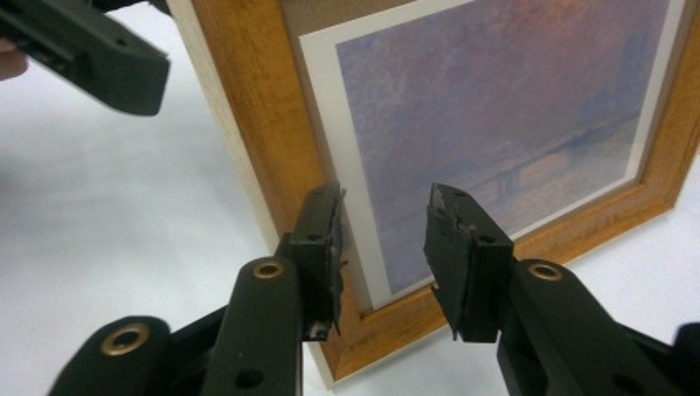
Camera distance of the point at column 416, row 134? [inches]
approx. 5.1 inches
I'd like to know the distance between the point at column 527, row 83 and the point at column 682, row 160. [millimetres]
approx. 144 millimetres
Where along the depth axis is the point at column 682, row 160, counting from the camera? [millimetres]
approx. 213 millimetres
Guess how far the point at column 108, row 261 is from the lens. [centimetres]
approx. 23.2 centimetres
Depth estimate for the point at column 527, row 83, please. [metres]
approx. 0.147 metres
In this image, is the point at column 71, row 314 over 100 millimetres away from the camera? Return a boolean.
true
